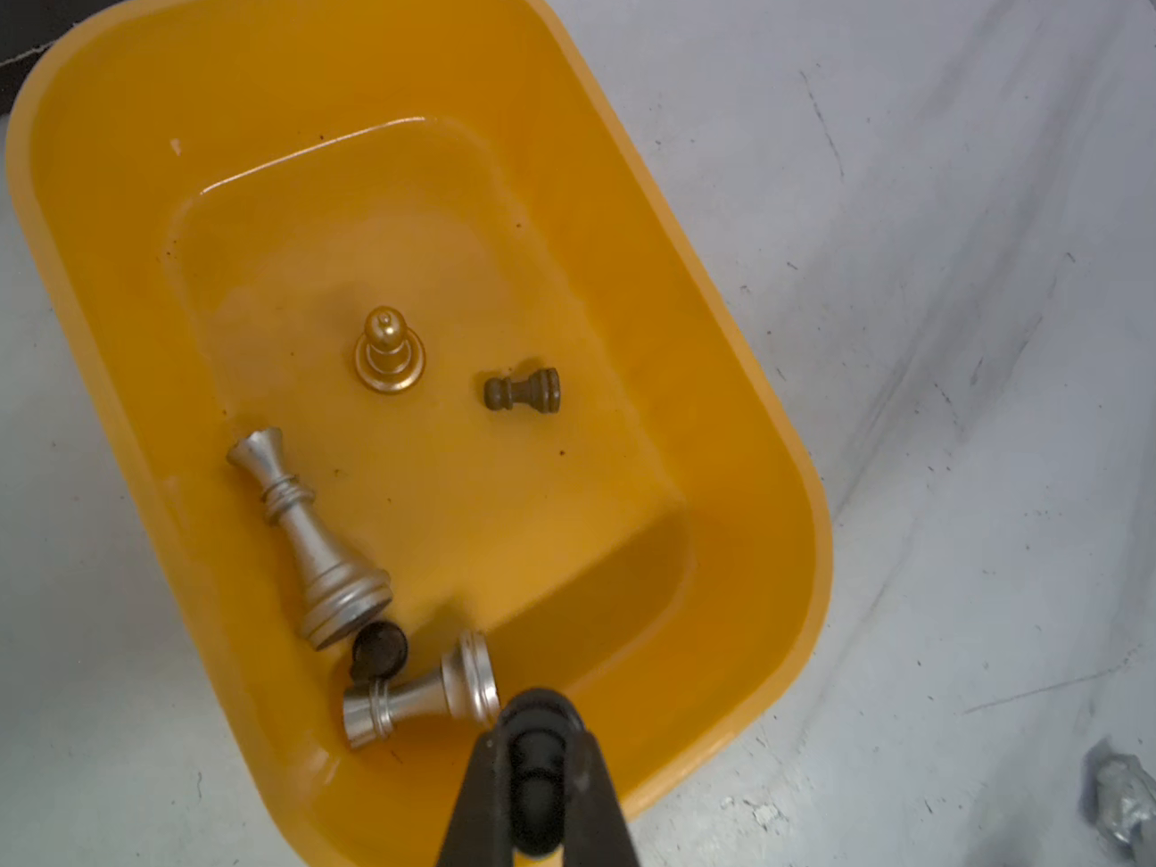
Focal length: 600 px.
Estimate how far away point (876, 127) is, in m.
0.296
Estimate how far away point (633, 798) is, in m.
0.146
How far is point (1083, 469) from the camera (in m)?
0.274
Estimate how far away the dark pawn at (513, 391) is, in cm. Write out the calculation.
Real size ≈ 2.8 cm
Opposite edges: (483, 391), (561, 391)
Size in pixels = 561 − 483 = 78 px
Depth = focal length × real size ÷ size in pixels = 600 × 2.8 ÷ 78 = 21.5 cm
